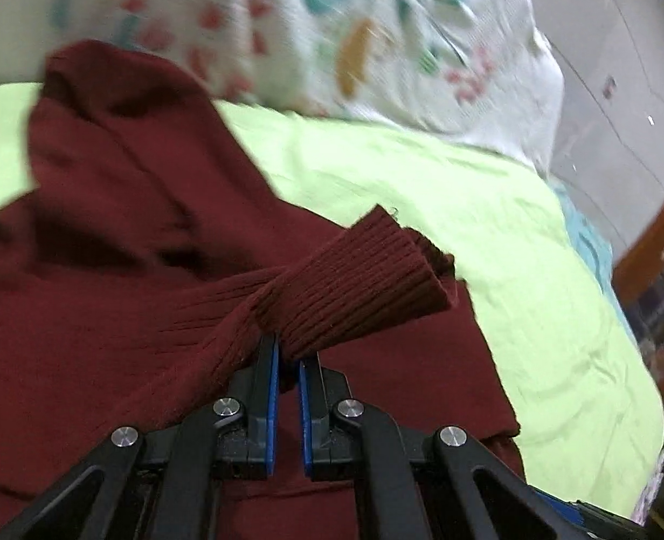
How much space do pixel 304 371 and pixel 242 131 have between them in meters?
0.315

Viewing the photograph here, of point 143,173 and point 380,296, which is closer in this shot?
point 380,296

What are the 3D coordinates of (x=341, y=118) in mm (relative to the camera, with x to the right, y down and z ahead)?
(18, -216, 440)

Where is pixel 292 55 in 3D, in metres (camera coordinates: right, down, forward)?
(-0.041, -0.261, 0.340)

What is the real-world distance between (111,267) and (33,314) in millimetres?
67

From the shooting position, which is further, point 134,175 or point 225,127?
point 225,127

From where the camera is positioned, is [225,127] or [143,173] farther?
[225,127]

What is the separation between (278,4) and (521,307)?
1.549 ft

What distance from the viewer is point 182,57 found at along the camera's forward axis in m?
0.299

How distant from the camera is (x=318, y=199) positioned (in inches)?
13.05

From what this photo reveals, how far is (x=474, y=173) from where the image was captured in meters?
0.520

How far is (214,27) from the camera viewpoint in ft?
0.920

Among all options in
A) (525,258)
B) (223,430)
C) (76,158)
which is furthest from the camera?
(525,258)

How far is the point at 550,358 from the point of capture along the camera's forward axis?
13.61 inches

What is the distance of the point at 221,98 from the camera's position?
36.0cm

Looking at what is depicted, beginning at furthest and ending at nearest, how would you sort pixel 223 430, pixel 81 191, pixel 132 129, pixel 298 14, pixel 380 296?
pixel 298 14 → pixel 132 129 → pixel 81 191 → pixel 380 296 → pixel 223 430

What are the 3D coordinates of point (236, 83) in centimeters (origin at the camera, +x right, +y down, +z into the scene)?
(-11.3, -23.2, 35.1)

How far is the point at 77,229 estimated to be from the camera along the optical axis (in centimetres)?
16.8

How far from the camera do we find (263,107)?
1.244ft

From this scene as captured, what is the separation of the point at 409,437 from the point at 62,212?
228 mm

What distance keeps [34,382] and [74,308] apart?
2.26 inches

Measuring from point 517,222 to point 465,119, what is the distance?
21.1 centimetres

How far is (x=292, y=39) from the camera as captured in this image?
32.4cm
